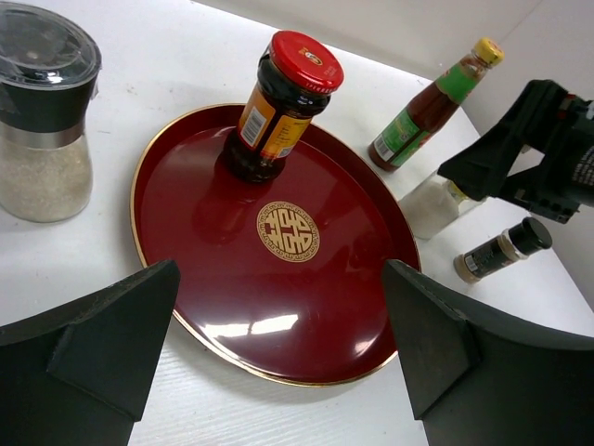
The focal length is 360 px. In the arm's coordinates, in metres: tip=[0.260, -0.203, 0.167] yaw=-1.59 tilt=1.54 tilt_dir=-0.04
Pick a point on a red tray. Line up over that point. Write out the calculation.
Red tray: pixel (281, 257)
Going straight down, the gripper lands at: (184, 366)
Error right in the image: about 0.072 m
Error up in the image: about 0.108 m
Image right, in the arm's axes = (cos(yaw), sin(yaw)) = (cos(-1.59), sin(-1.59)) = (-0.019, -1.000)
Image up, in the arm's axes = (-sin(yaw), cos(yaw)) = (1.000, -0.019)
Move = error right * image right + error up * image up = 0.072 * (-0.019, -1.000) + 0.108 * (1.000, -0.019) = (0.107, -0.074) m
New position = tip + move = (0.260, -0.203) + (0.107, -0.074) = (0.367, -0.277) m
Length of the move = sqrt(0.107^2 + (-0.074)^2) = 0.130 m
Lined up to begin with (within 0.02 m)? 0.130 >= 0.02, so no
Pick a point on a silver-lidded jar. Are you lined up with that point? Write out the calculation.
Silver-lidded jar: pixel (50, 59)
Going straight down, the gripper lands at: (184, 366)
Error right in the image: about -0.119 m
Error up in the image: about 0.097 m
Image right, in the arm's axes = (cos(yaw), sin(yaw)) = (cos(-1.59), sin(-1.59)) = (-0.019, -1.000)
Image up, in the arm's axes = (-sin(yaw), cos(yaw)) = (1.000, -0.019)
Move = error right * image right + error up * image up = -0.119 * (-0.019, -1.000) + 0.097 * (1.000, -0.019) = (0.099, 0.117) m
New position = tip + move = (0.260, -0.203) + (0.099, 0.117) = (0.359, -0.086) m
Length of the move = sqrt(0.099^2 + 0.117^2) = 0.153 m
Lined up (within 0.02 m)? 0.153 >= 0.02, so no
